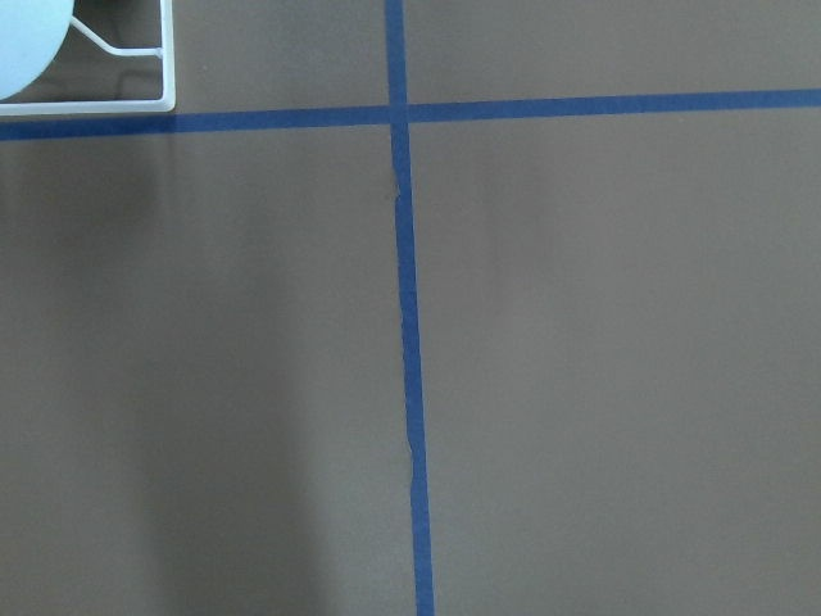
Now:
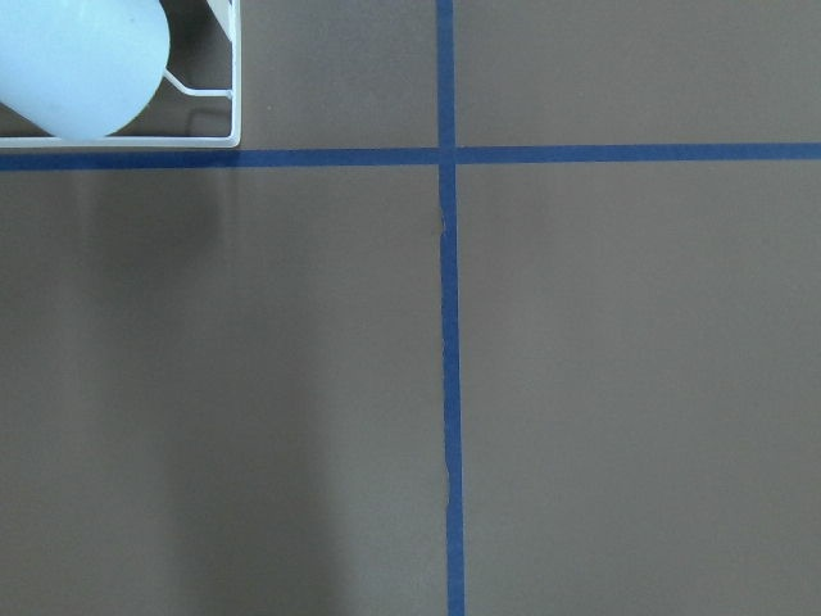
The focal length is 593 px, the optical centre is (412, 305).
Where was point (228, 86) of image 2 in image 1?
[158, 44]
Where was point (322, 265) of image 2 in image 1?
[269, 235]
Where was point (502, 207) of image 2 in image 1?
[459, 167]
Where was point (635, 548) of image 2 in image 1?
[608, 521]
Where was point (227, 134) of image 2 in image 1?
[159, 96]
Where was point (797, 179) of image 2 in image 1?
[772, 128]
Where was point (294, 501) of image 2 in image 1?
[250, 484]
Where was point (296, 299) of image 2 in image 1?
[243, 273]
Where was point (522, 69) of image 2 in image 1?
[477, 18]
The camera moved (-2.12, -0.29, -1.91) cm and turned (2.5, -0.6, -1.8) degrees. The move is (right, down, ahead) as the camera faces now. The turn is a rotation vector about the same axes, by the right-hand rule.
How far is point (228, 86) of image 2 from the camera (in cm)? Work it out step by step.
Same point in image 1: (158, 44)
Lens distortion: small
Without the rotation = (158, 44) rotated by (-2.5, 0.6, 1.8) degrees = (178, 68)
Shift in x = 178 - 228 = -50 px
Pixels from centre = 178 - 412 = -234 px
Depth = (focal length · move right - pixels from centre · move ahead) / shift = (593 · (-2.12) - (-234) · (-1.91)) / (-50) = (-1257.16 - 446.94) / (-50) = -1704.1 / (-50) = 34.1 cm
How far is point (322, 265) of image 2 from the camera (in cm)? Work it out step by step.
Same point in image 1: (269, 235)
Lens distortion: small
Without the rotation = (269, 235) rotated by (-2.5, 0.6, 1.8) degrees = (278, 257)
Shift in x = 278 - 322 = -44 px
Pixels from centre = 278 - 412 = -134 px
Depth = (focal length · move right - pixels from centre · move ahead) / shift = (593 · (-2.12) - (-134) · (-1.91)) / (-44) = (-1257.16 - 255.94) / (-44) = -1513.1 / (-44) = 34.4 cm
